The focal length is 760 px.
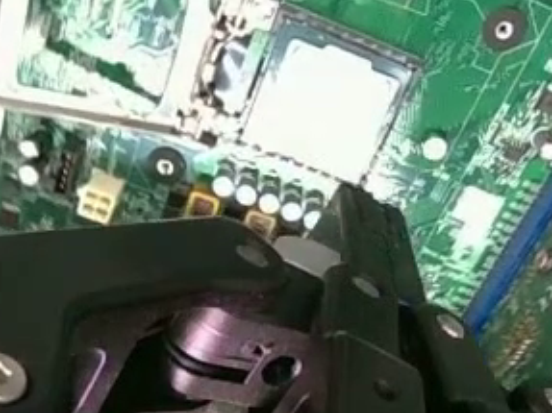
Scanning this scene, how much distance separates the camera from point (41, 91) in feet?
0.708

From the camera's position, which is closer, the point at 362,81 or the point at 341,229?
the point at 341,229

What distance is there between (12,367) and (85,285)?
0.018m

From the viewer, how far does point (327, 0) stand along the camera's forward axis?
0.703 ft

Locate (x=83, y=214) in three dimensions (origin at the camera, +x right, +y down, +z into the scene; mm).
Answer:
(-58, 3, 234)

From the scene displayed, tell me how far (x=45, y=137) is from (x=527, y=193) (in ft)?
0.487

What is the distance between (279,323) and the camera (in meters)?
0.112

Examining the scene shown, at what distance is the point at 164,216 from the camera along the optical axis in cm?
24.7

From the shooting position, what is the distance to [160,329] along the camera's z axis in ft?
0.362

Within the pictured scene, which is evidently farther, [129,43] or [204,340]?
[129,43]

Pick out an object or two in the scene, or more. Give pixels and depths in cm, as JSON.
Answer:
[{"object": "cpu", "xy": [320, 100], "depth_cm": 22.0}]

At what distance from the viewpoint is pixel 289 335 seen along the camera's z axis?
11.3 centimetres

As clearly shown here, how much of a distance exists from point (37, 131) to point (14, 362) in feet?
0.564

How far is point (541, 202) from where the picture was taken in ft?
0.754

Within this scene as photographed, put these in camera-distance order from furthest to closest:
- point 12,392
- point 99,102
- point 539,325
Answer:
1. point 99,102
2. point 539,325
3. point 12,392

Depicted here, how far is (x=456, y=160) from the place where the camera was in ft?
0.760

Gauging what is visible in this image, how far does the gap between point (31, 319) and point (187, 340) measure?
1.28 inches

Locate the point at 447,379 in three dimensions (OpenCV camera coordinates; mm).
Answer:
(25, 25, 108)
